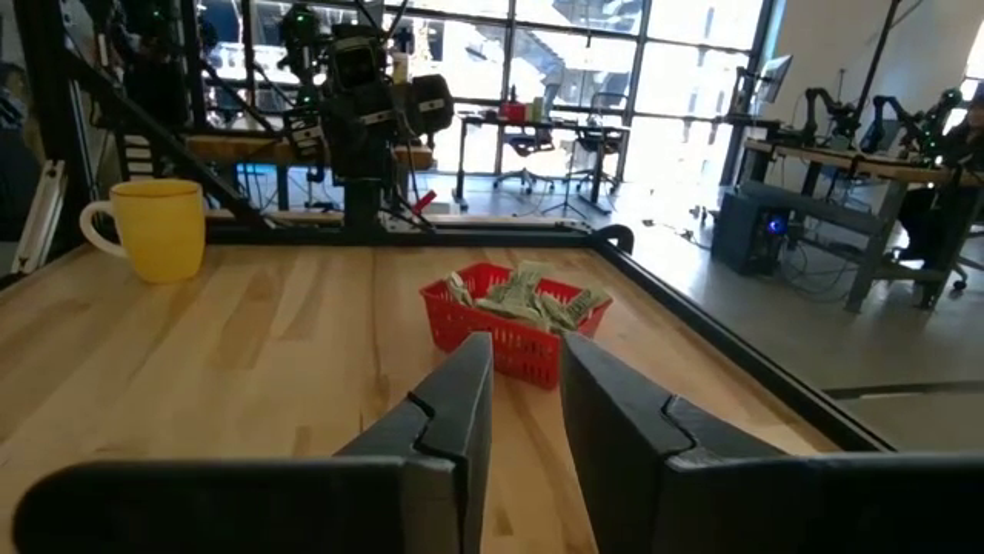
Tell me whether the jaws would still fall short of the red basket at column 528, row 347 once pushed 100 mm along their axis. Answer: Yes
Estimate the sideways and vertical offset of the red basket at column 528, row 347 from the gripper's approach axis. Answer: 21 mm to the right, 145 mm down
